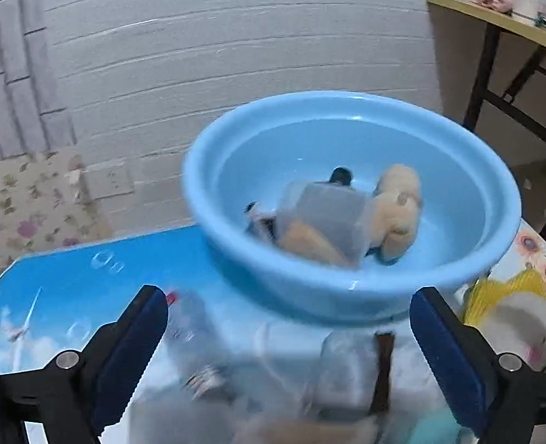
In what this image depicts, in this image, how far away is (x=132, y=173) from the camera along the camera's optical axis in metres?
0.775

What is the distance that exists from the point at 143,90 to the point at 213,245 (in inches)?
20.07

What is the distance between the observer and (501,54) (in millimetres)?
772

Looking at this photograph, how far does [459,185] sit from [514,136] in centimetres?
121.5

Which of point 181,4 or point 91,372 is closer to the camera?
point 91,372

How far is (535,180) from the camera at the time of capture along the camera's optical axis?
1.253 meters

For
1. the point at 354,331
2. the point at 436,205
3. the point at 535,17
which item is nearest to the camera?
the point at 354,331

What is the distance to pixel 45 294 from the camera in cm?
25.5

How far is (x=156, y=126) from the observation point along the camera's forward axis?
2.340 feet

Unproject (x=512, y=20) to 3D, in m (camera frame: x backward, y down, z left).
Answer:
(-0.442, -0.383, -0.463)

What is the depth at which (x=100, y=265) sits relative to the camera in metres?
0.284

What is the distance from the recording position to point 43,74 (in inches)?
21.44

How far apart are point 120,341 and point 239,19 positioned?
0.689 meters

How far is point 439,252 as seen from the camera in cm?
27.5

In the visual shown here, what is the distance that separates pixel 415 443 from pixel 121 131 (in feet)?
2.508

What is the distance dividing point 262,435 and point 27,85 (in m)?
0.773

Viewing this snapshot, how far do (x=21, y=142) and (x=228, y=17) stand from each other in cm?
56.0

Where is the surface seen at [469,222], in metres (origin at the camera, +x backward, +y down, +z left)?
(-0.245, 0.003, -0.161)

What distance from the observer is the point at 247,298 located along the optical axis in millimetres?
259

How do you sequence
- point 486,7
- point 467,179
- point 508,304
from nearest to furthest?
point 508,304, point 467,179, point 486,7

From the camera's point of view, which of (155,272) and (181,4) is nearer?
(155,272)

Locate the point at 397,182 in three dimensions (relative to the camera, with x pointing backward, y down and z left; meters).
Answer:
(-0.283, -0.034, -0.110)

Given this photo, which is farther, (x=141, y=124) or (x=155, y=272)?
(x=141, y=124)
